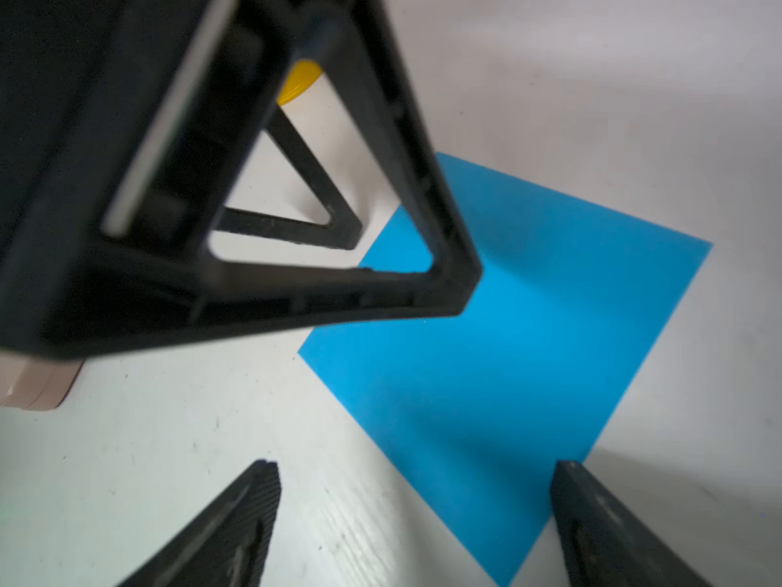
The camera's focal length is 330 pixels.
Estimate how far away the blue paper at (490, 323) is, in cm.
11.9
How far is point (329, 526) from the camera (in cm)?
12.3
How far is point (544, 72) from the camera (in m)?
0.16
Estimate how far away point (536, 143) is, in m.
0.14
